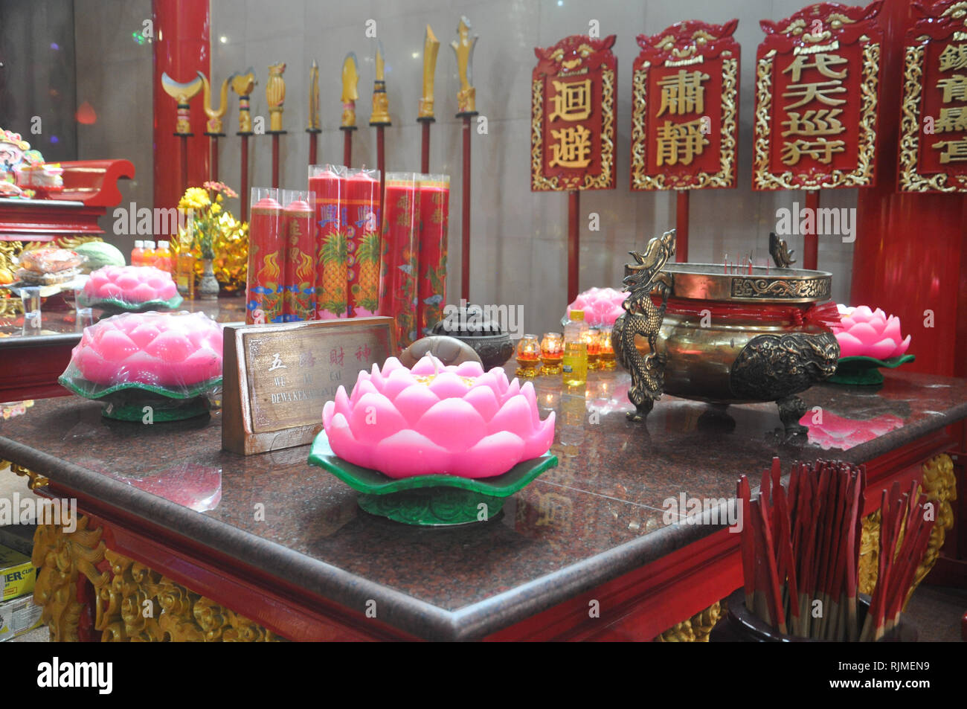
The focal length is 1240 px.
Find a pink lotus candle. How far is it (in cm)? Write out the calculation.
Position in the image: (436, 421)
Endpoints: (322, 417), (552, 425)
Size in pixels = sqrt((552 - 322)^2 + (425 - 417)^2) = 230 px
Real size ≈ 20.0 cm
Depth = focal length * real size / size in pixels = 1240 * 20.0 / 230 = 107.8 cm
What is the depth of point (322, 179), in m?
1.433
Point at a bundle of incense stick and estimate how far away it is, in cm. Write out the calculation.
Position in the image: (826, 550)
Endpoints: (743, 531), (915, 572)
Size in pixels = sqrt((915 - 743)^2 + (572 - 531)^2) = 177 px
Real size ≈ 14.9 cm
Depth = focal length * real size / size in pixels = 1240 * 14.9 / 177 = 104.4 cm
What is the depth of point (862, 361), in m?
1.687
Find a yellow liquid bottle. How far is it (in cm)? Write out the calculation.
Position in the image: (576, 351)
Endpoints: (573, 386), (576, 310)
Size in pixels = sqrt((576 - 573)^2 + (386 - 310)^2) = 76 px
Real size ≈ 10.3 cm
Depth = focal length * real size / size in pixels = 1240 * 10.3 / 76 = 168.1 cm
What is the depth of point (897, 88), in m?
2.300
